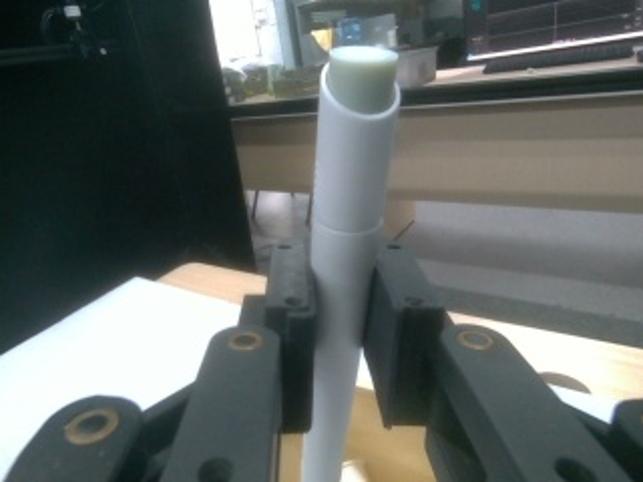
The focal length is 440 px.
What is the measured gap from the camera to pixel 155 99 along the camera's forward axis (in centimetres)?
126.3

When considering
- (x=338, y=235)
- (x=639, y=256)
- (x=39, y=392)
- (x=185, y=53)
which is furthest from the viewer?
(x=639, y=256)

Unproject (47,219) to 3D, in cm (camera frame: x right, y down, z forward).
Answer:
(-65.8, -5.0, 100.4)

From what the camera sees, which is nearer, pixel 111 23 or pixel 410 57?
pixel 111 23

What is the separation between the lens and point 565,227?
2.245 meters

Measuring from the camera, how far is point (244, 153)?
6.607 ft

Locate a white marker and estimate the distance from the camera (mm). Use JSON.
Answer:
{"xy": [354, 181], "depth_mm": 74}

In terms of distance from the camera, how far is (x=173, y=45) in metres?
1.256

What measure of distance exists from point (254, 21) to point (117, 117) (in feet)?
5.352

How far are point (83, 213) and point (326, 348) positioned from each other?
1.175m

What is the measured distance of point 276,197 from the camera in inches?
122.23

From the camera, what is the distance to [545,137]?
1443 millimetres

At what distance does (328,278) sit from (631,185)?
5.411 ft

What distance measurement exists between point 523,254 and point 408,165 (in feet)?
2.524

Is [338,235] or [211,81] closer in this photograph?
[338,235]

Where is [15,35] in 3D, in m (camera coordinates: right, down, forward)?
(-0.725, -0.488, 0.983)

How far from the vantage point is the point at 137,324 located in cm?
50.9

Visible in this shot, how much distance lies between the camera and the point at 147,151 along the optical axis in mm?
1269
